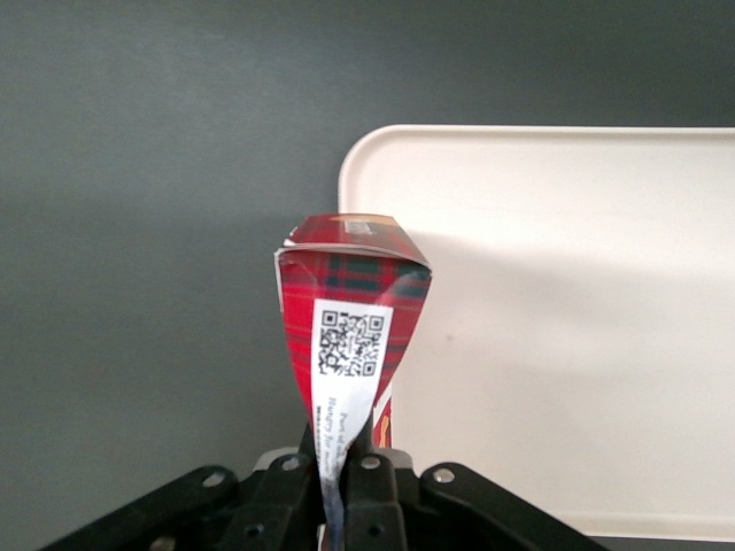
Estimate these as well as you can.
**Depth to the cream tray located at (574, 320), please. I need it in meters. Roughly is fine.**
0.28

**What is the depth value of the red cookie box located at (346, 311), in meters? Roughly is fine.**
0.12

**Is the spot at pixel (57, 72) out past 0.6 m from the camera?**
no

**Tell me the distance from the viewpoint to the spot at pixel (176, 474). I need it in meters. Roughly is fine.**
0.32

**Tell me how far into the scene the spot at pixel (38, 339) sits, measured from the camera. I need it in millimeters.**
301

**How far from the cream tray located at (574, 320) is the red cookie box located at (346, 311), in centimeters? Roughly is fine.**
21

